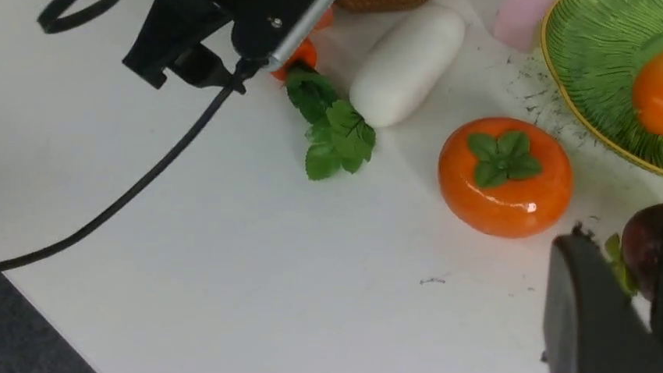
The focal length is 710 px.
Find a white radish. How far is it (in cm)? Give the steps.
Location: (411, 57)
Opposite edges: (377, 42), (435, 84)
Span in the image = √((435 - 377)² + (84 - 42)²) = 72 px
Actual span ≈ 5.5 cm
Depth = focal length · actual span / span in the image = 710 · 5.5 / 72 = 54.2 cm
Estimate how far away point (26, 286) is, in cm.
50.2
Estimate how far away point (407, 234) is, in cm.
49.4
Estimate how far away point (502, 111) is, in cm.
54.5
